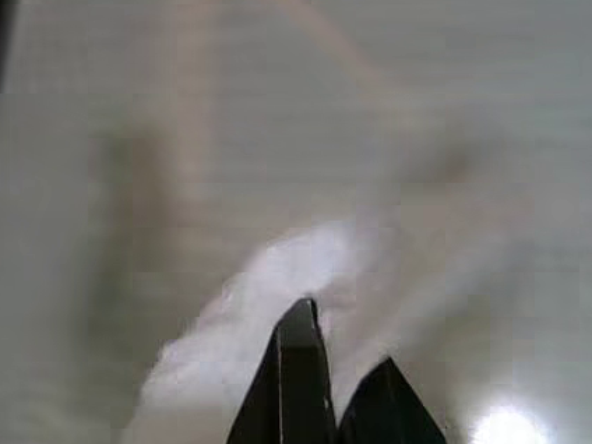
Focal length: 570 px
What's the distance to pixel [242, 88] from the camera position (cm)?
82.3

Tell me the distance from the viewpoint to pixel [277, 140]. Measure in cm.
80.8

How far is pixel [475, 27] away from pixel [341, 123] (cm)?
24.0

